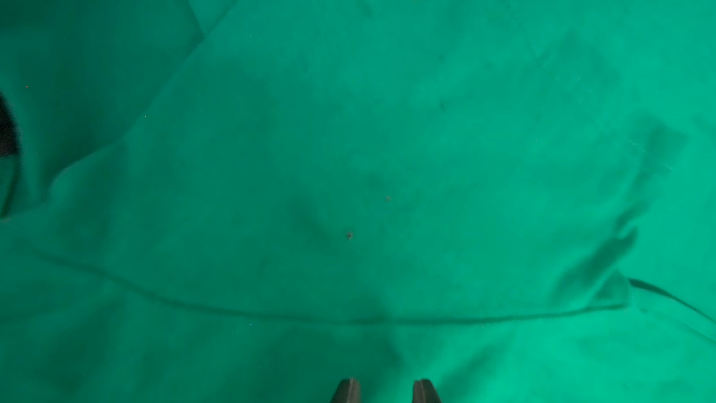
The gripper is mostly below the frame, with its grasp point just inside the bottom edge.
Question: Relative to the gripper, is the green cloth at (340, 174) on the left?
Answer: yes

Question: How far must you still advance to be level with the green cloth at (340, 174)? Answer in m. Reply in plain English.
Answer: The fingertips would draw level with the green cloth at (340, 174) after a forward move of 0.041 m.

